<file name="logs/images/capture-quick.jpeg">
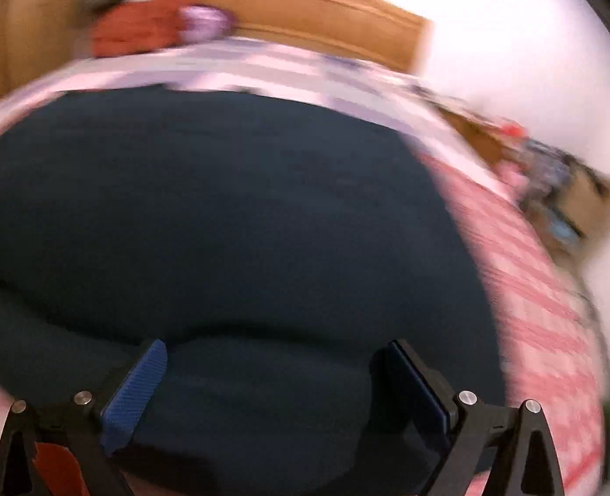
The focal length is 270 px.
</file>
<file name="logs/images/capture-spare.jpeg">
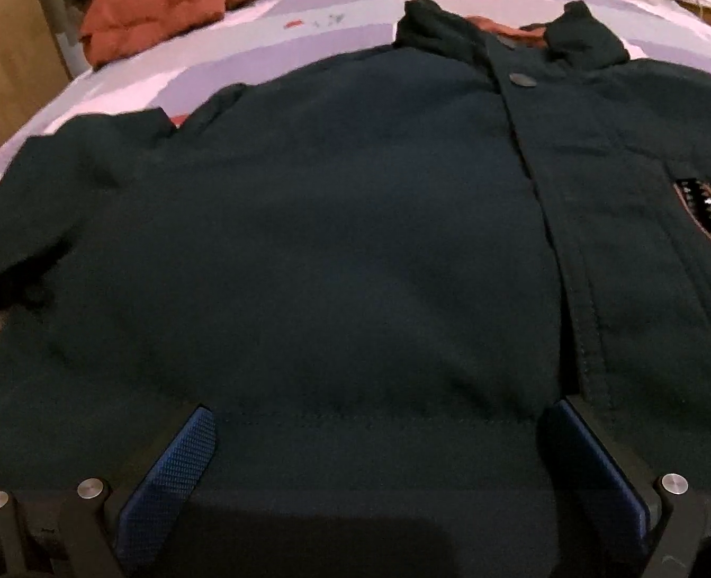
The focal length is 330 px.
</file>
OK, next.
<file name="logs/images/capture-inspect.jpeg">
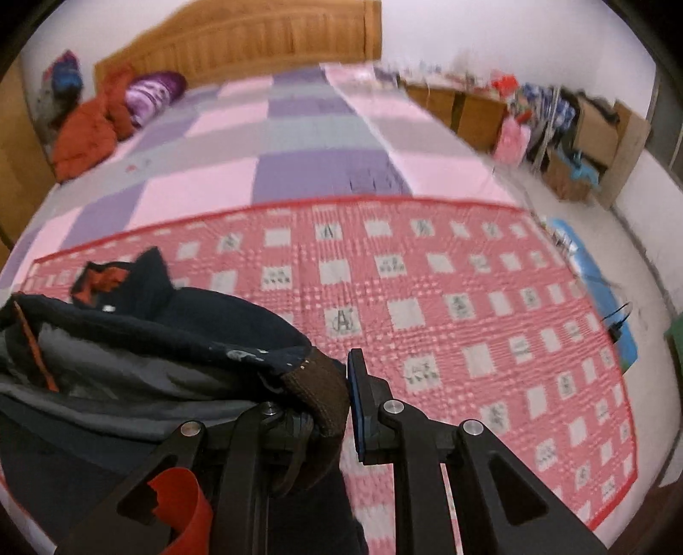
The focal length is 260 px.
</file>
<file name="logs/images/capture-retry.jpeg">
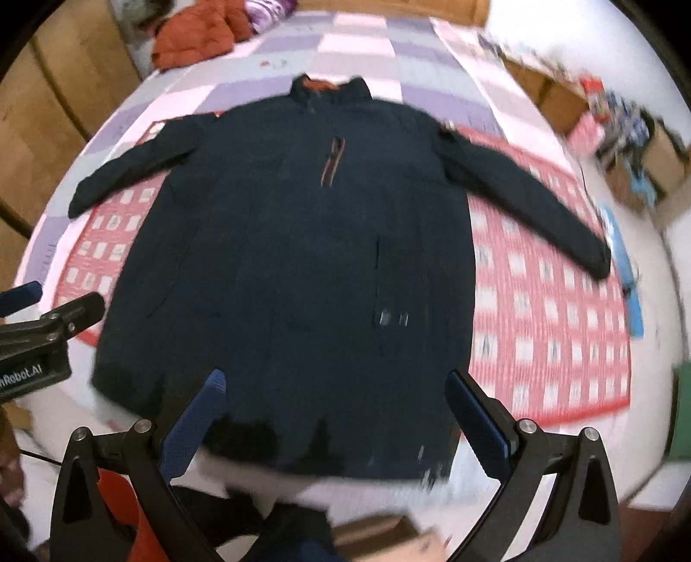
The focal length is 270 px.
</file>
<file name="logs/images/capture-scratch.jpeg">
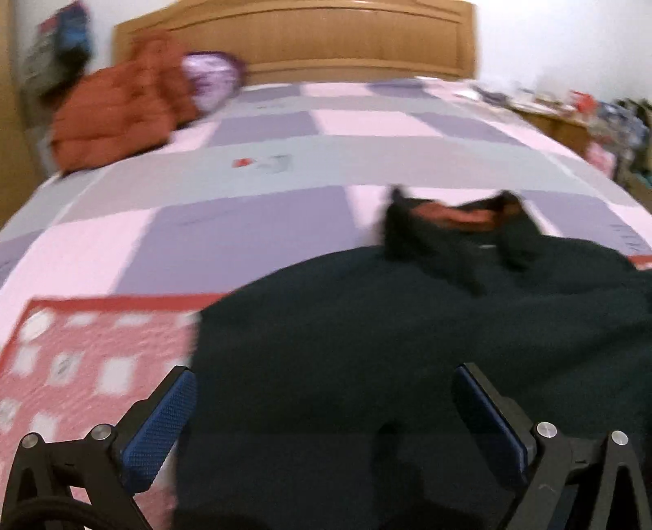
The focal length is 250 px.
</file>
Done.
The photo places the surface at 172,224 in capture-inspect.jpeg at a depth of 0.45 meters.
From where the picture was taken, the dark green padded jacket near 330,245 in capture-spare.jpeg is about 0.14 meters away.
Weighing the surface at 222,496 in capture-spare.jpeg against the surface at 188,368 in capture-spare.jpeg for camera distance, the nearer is the surface at 222,496 in capture-spare.jpeg.
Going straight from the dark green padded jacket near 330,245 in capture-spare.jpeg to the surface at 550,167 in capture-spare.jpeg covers 0.11 meters.
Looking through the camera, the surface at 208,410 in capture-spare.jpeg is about 0.11 meters away.
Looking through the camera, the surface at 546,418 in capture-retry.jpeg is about 0.32 meters away.
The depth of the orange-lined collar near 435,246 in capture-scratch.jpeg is 0.23 meters.
